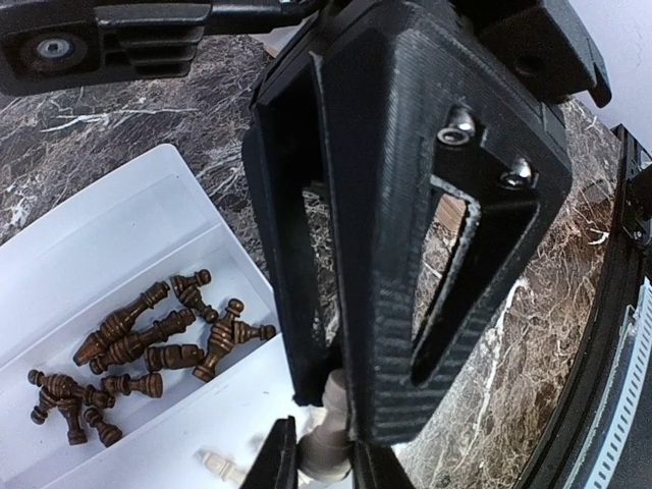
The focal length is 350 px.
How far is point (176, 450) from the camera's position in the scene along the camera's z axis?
185 millimetres

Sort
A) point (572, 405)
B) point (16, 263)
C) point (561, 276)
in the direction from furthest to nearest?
point (561, 276) → point (572, 405) → point (16, 263)

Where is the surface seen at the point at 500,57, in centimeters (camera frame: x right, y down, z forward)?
(3.8, -3.9, 5.9)

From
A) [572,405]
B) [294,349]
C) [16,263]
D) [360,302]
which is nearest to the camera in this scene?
[360,302]

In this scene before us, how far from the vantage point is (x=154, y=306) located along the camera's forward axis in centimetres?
21.8

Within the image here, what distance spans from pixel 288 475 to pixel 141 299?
18.8 cm

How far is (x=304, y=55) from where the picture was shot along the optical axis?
0.232 feet

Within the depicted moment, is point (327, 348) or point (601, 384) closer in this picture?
point (327, 348)

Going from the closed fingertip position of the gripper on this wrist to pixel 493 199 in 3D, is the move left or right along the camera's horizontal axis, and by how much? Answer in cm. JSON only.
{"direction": "right", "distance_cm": 3.9}

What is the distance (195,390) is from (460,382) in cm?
19.1

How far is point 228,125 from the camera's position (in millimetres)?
295

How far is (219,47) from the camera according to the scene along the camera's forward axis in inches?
13.41

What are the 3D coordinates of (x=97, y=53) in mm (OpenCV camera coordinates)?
(-47, -41, 57)

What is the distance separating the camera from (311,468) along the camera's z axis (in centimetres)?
7.9

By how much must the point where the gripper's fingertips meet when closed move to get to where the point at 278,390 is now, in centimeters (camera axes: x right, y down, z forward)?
(-2.8, 4.0, 12.1)

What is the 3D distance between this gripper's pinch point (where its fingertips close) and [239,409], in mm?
133

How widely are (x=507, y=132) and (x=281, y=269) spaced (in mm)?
59

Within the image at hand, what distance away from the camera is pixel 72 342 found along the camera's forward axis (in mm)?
191

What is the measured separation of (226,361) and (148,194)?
14.4 cm

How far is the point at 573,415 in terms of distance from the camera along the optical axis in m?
0.23

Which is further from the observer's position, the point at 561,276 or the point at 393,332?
the point at 561,276

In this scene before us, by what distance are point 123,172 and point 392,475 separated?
0.817ft

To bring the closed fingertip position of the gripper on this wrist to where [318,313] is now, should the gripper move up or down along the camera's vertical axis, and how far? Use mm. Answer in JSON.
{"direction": "up", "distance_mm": 37}

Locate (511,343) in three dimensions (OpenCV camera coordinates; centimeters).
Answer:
(16.3, 8.2, 25.4)

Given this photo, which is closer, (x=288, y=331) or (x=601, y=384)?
(x=288, y=331)

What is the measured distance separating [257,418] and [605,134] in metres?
0.64

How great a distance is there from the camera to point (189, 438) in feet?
0.62
